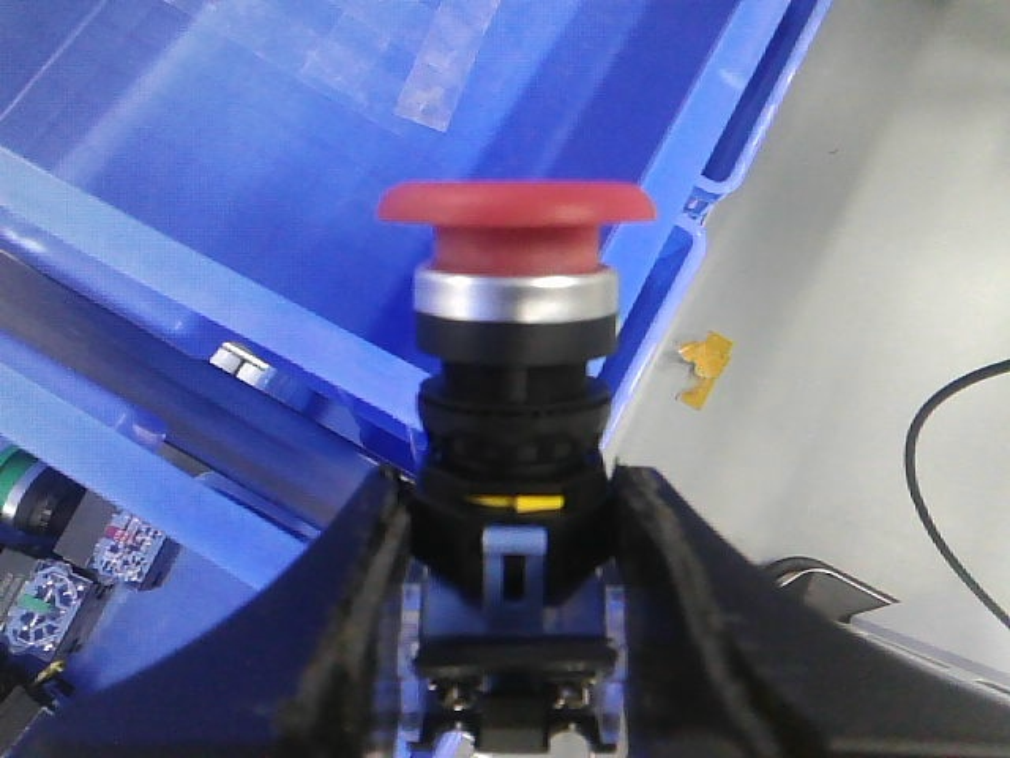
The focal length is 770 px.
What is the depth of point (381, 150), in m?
0.415
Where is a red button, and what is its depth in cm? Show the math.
Position in the image: (496, 228)
Edges: (516, 182), (516, 275)
Apparent size = 275 - 182 = 93 px
Actual size: about 1.1 cm
Distance from the camera = focal length * actual size / apparent size = 770 * 1.1 / 93 = 9.1 cm
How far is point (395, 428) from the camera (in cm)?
26.6
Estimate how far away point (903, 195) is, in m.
1.312
